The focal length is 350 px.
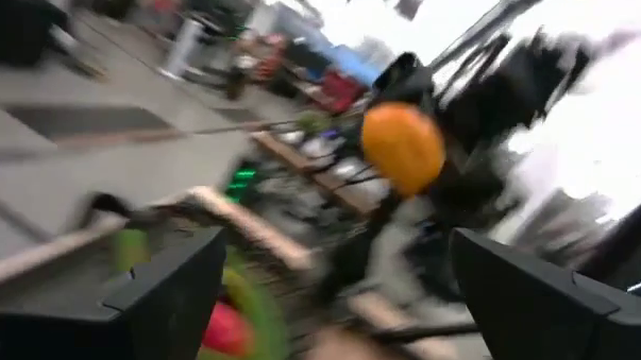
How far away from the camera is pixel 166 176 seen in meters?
2.600

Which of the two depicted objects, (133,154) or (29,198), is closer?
(29,198)

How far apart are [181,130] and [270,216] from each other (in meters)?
1.573

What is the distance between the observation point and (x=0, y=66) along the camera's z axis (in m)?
2.621

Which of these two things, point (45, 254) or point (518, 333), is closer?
point (518, 333)

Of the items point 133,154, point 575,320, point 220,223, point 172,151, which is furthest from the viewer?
point 172,151

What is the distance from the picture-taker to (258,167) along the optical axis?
1.862m

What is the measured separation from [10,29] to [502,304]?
11.886 ft

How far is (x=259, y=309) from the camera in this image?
524 mm

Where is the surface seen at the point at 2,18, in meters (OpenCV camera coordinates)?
(-2.323, -1.181, 2.468)

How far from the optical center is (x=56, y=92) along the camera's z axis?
276.5 cm

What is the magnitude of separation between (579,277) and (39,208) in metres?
2.134

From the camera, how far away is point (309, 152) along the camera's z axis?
1.913 metres

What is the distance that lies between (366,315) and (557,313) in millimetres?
743

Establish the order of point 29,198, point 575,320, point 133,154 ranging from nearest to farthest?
point 575,320, point 29,198, point 133,154

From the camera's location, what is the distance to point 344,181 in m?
1.853

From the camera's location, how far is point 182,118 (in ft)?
12.616

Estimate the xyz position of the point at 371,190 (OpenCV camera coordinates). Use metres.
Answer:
(0.289, 0.060, 1.971)

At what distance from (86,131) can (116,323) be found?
3026 mm

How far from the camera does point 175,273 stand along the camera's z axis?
0.073 meters

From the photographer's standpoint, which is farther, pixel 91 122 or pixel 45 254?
pixel 91 122

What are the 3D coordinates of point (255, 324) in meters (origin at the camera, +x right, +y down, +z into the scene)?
(-0.096, 0.212, 0.500)

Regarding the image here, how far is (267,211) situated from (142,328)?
2.694m
